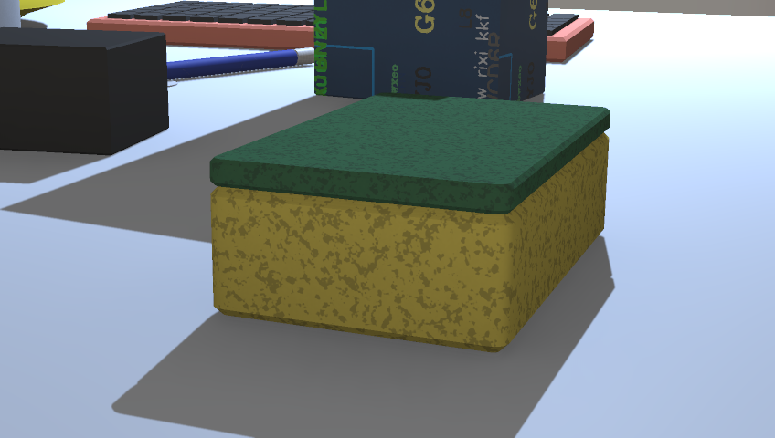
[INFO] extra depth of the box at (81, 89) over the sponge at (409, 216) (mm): 183
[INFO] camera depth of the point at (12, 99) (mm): 434
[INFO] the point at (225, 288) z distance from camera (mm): 264
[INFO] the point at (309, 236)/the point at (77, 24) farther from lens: point at (77, 24)
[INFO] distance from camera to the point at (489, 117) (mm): 311
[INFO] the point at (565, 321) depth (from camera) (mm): 266
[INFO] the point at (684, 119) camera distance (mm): 516
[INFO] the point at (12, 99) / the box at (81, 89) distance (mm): 27
